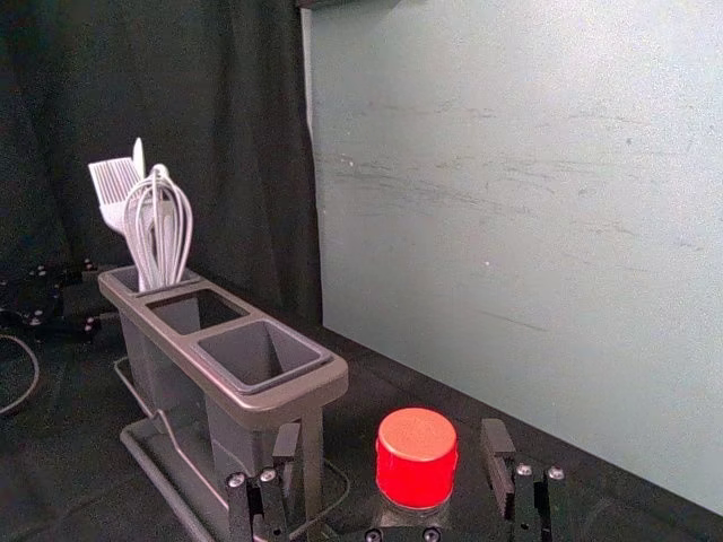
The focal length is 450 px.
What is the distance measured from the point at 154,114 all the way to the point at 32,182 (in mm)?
236

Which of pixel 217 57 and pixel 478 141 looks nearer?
pixel 478 141

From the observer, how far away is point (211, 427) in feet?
0.837

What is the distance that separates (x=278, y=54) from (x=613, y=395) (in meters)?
0.864

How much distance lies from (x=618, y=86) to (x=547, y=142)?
0.111 metres

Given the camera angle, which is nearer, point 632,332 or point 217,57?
point 632,332

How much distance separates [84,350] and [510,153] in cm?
65.7

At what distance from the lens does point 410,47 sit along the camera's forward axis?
0.758 m

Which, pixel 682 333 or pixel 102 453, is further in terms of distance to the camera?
pixel 682 333

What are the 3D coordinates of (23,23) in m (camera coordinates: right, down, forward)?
(-0.513, -0.379, 0.672)

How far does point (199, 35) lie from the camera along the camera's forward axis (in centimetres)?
82.5

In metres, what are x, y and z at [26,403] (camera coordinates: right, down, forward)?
(-0.337, 0.133, 0.444)

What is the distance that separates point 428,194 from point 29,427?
0.658 meters

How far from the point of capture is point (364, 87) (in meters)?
0.849

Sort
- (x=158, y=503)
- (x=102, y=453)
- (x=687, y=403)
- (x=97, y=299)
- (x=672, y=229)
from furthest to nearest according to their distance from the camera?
1. (x=97, y=299)
2. (x=687, y=403)
3. (x=672, y=229)
4. (x=102, y=453)
5. (x=158, y=503)

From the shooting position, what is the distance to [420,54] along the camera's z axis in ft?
2.455

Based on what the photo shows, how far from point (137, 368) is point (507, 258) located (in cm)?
58.4

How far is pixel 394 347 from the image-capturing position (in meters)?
0.983

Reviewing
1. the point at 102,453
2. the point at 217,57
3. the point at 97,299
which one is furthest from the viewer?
the point at 217,57

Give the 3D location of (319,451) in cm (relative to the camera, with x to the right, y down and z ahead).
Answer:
(-2.2, 9.5, 23.5)

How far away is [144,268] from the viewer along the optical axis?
31.5 cm

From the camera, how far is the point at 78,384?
1.569ft

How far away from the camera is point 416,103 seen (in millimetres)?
781
